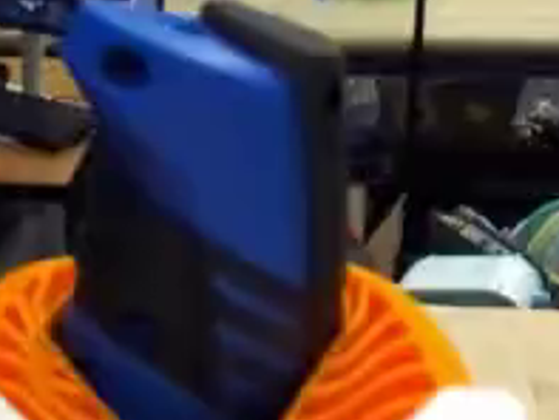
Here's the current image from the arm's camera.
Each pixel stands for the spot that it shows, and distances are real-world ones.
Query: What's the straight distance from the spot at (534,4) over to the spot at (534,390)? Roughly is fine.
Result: 1810 mm
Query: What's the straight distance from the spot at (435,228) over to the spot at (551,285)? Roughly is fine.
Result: 142 mm
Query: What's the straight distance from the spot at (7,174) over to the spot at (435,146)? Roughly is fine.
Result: 1274 mm
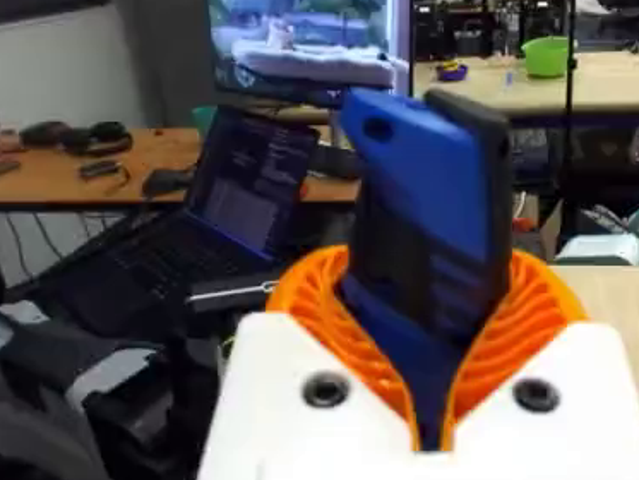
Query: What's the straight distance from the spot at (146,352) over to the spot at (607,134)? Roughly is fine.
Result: 2423 mm
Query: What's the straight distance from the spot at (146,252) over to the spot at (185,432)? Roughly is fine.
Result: 760 mm
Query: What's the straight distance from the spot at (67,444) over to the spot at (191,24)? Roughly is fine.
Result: 2997 mm
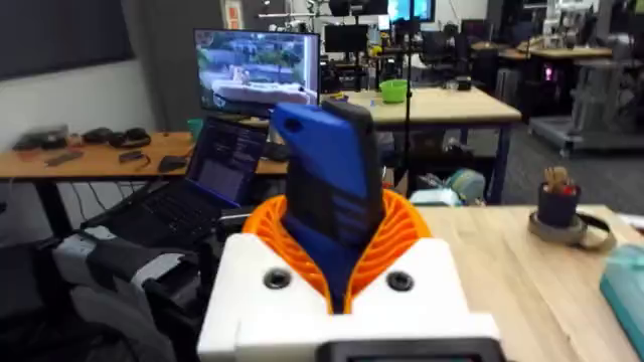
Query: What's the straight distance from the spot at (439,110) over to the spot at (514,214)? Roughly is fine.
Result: 1554 mm
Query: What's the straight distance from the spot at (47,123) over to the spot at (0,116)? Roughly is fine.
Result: 280 mm
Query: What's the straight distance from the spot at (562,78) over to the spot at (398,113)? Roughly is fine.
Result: 3350 mm
